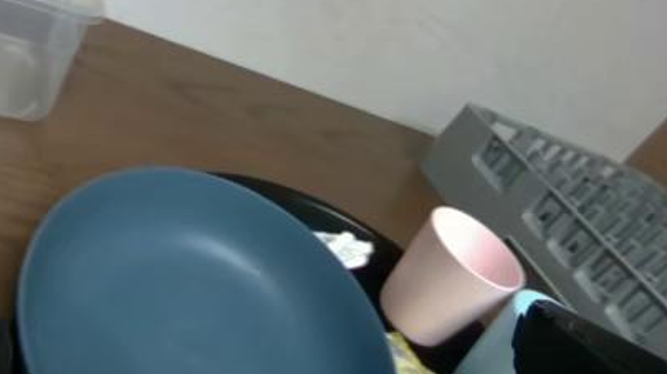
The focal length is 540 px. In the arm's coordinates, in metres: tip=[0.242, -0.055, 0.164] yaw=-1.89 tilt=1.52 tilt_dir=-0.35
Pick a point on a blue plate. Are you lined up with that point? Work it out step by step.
Blue plate: pixel (196, 311)
Going straight down, the gripper lands: below the image
Gap right in the image ≈ 0.047 m
Gap up in the image ≈ 0.161 m
Image right, in the arm's axes = (cos(yaw), sin(yaw)) = (cos(-1.89), sin(-1.89)) = (-0.314, -0.949)
Image up, in the arm's axes = (-sin(yaw), cos(yaw)) = (0.949, -0.314)
Move = gap right · image right + gap up · image up = 0.047 · (-0.314, -0.949) + 0.161 · (0.949, -0.314) = (0.138, -0.095) m
Target = tip + move = (0.242, -0.055) + (0.138, -0.095) = (0.380, -0.150) m
Length of the move = √(0.138² + (-0.095)²) = 0.168 m
Lined up (within 0.02 m)? 0.168 ≥ 0.02, so no
